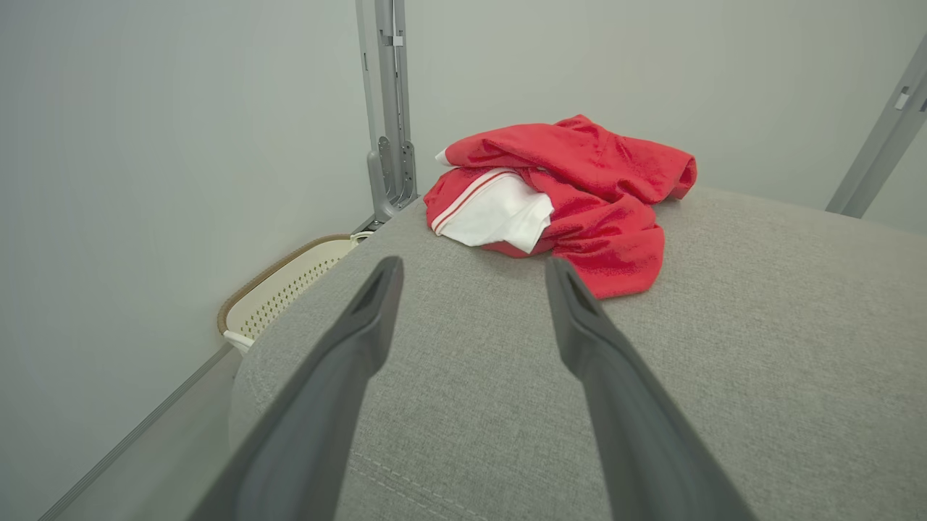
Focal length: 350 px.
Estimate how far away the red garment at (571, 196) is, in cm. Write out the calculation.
Physical span: about 21.8 cm
Opposite edges: (448, 148), (663, 233)
Apparent span = sqrt((663 - 448)^2 + (233 - 148)^2) = 231 px
Depth = focal length * physical span / apparent span = 350 * 21.8 / 231 = 33.0 cm
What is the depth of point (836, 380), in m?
0.212
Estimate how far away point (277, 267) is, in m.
0.655
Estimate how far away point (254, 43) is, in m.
0.530
